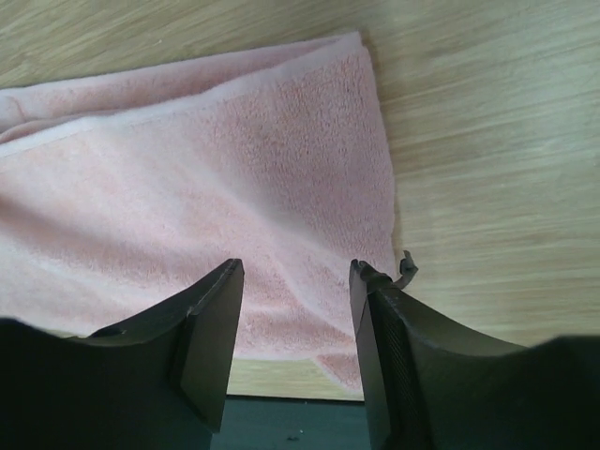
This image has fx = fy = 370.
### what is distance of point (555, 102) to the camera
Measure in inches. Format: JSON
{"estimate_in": 6}

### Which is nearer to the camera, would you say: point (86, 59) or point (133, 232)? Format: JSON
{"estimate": "point (86, 59)"}

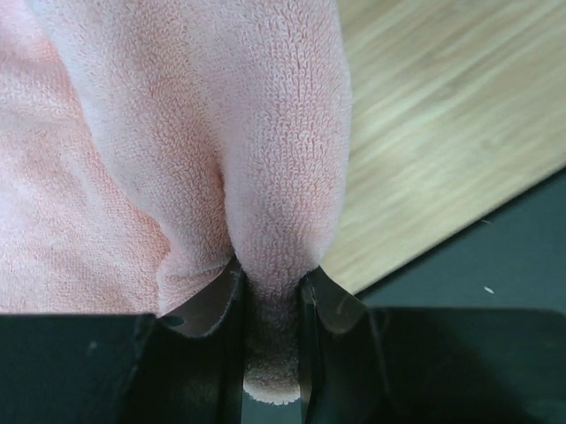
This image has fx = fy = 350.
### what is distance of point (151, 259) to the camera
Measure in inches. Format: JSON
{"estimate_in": 6}

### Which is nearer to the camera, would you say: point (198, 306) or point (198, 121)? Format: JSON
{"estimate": "point (198, 306)"}

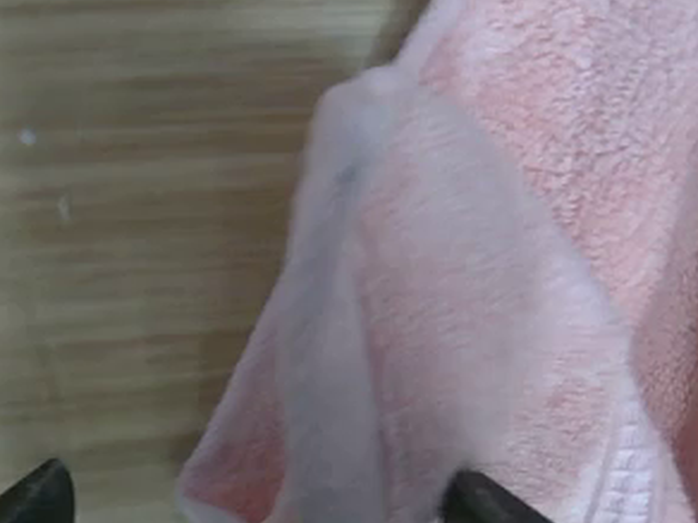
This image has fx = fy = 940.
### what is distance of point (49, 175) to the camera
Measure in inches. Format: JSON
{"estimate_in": 5}

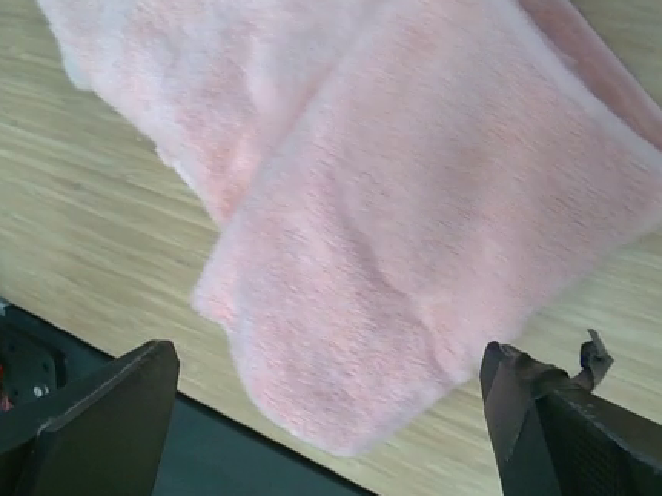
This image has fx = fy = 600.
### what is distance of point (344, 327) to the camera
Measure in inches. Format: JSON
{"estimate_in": 9}

